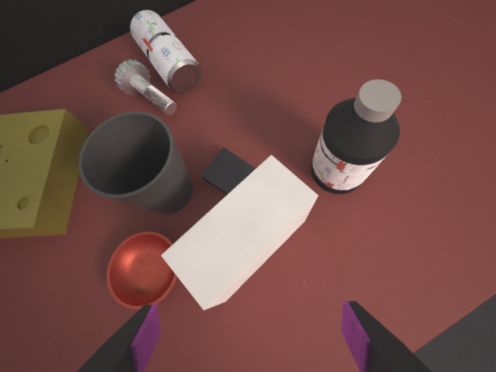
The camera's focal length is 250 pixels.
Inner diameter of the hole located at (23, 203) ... 1.4 cm
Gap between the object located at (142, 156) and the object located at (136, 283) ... 2.3 cm
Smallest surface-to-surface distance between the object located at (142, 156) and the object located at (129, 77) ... 6.8 cm
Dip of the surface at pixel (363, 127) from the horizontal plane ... 54°
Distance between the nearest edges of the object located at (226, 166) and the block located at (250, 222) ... 1.0 cm
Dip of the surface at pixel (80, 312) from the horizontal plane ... 0°
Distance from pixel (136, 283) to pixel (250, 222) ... 16.9 cm
